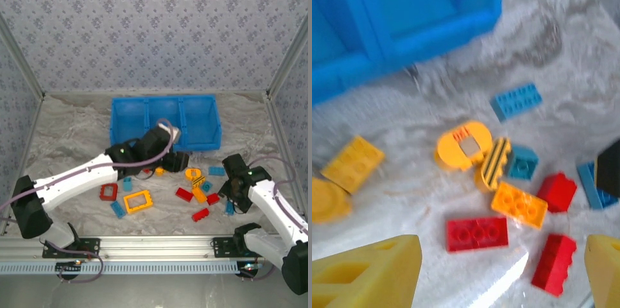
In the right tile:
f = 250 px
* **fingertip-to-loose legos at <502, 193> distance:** 0.189m
